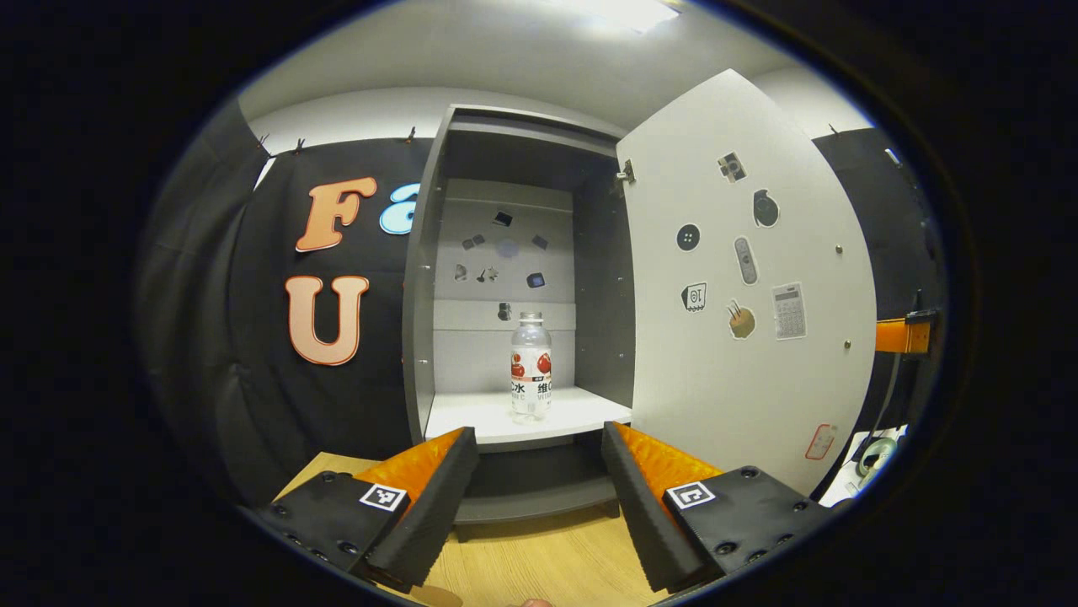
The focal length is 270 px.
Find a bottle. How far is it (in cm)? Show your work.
Location: (530, 367)
Edge pixels: (510, 367), (552, 367)
Size in pixels = 552 - 510 = 42 px
True size ≈ 6.3 cm
Distance = focal length · true size / size in pixels = 270 · 6.3 / 42 = 40.5 cm
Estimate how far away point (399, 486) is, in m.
0.074
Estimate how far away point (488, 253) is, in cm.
65.2
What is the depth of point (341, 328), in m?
0.649
